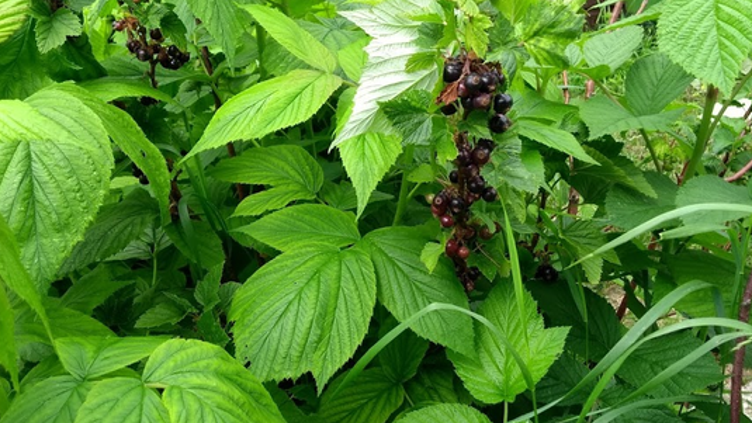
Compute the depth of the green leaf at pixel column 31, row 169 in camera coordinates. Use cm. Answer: Roughly 39.9 centimetres from the viewpoint.
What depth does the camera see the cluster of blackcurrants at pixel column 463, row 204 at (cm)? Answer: About 43.4 centimetres.
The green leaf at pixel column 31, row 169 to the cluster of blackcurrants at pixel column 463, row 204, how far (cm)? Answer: Around 20.9 centimetres.
